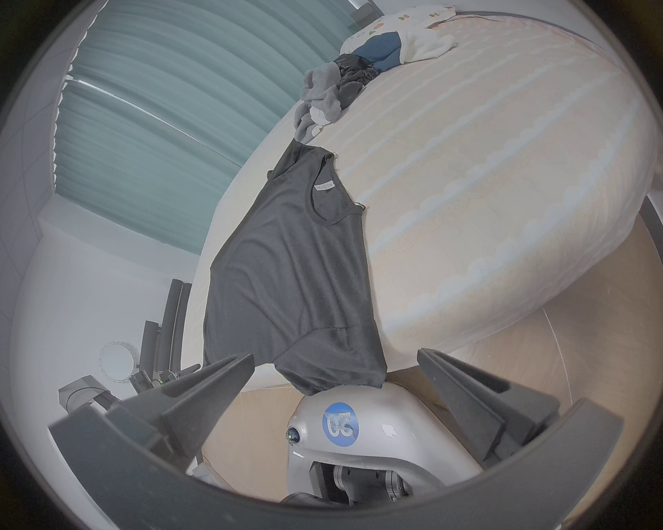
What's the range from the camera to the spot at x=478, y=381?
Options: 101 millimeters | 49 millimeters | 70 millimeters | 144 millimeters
49 millimeters
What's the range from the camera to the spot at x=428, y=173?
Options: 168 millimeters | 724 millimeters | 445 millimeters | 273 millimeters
168 millimeters
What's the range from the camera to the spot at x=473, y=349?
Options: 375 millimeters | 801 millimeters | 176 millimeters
375 millimeters
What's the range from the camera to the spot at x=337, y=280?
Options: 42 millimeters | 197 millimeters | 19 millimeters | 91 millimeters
197 millimeters
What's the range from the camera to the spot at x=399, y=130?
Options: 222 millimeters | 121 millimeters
222 millimeters
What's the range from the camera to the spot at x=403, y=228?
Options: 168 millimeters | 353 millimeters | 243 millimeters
168 millimeters
